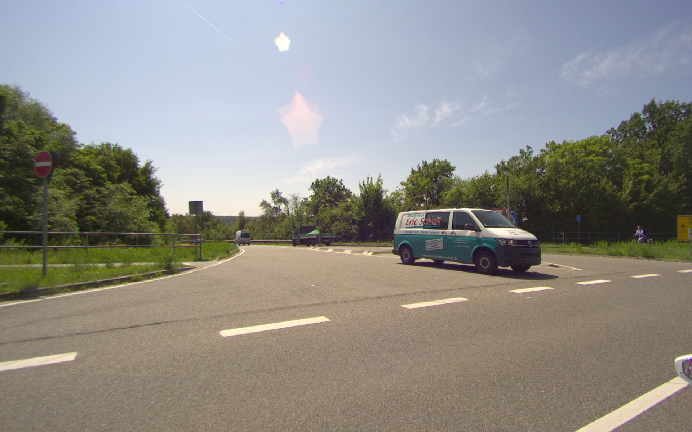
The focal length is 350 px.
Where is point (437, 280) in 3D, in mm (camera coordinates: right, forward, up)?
(2070, 8280, -1404)

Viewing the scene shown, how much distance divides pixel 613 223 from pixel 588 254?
22.6 metres

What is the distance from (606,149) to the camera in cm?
4189

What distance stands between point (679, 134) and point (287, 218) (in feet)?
162

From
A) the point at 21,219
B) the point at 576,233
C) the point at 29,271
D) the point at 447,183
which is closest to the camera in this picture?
the point at 29,271

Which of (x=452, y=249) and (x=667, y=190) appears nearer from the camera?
(x=452, y=249)

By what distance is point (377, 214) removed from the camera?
39364 mm

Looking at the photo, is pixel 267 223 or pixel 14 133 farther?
pixel 267 223

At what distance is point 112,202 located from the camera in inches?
1262

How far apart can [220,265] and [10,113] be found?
2581 centimetres

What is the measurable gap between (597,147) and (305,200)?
3640cm

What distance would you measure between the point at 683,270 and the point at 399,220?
8968mm

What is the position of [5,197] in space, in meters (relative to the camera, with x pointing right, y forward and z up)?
(-18.19, 18.79, 1.10)

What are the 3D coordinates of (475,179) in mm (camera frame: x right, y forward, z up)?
(13553, 38048, 4064)

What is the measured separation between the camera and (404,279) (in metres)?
8.25

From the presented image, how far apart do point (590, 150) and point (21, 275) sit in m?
44.9

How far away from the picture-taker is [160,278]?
8828 mm

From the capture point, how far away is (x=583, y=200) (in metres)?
34.0

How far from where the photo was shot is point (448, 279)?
27.9 ft

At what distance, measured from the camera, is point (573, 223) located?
3463cm

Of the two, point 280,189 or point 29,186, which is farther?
point 280,189

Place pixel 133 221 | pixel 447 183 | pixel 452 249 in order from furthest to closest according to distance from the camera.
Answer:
pixel 447 183
pixel 133 221
pixel 452 249

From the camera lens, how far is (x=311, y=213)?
172 ft
